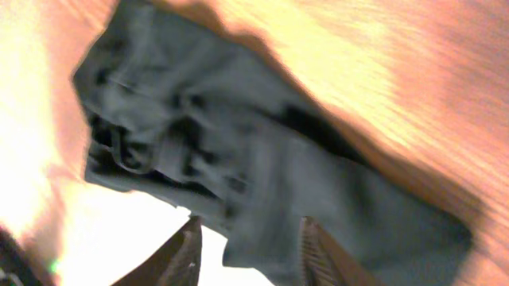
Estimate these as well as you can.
Distance from the fingertips to the grey garment @ (212, 139): 156 mm.
